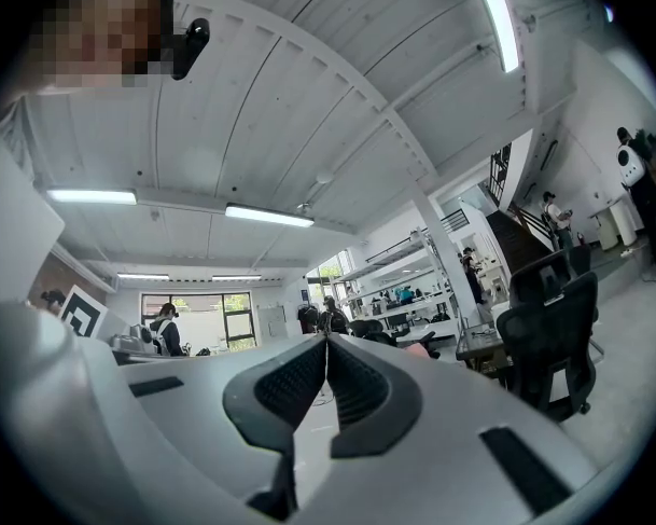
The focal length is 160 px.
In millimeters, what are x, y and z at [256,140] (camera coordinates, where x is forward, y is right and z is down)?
(1315, -715, -1204)

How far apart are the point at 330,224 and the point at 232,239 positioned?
1.897 m

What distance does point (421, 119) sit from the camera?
51.80 inches

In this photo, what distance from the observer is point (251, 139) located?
1.284 metres

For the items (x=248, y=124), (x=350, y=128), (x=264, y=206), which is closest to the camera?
(x=248, y=124)

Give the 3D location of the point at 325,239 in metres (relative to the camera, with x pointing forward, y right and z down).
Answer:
(3.764, -0.051, -0.526)

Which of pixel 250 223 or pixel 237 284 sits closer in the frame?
pixel 250 223

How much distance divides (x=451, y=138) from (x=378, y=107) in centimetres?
137.8

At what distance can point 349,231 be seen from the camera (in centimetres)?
334.7

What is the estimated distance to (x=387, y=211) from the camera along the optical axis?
2841 millimetres

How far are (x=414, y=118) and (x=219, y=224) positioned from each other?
307.1cm

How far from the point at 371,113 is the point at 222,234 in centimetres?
284.9

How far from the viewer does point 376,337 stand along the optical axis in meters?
1.499

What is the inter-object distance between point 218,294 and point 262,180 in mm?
4655

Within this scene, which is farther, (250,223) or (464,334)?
(250,223)

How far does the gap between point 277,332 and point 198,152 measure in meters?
5.203

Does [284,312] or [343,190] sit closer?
[343,190]

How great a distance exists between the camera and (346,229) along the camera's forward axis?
3.301m

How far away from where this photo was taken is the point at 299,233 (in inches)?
127.07

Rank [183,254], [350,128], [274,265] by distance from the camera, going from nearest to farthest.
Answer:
[350,128] → [183,254] → [274,265]

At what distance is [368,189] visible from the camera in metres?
2.408

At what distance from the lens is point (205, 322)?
4.292 meters

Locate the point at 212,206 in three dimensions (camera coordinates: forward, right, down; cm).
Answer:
(175.8, -146.5, -69.8)
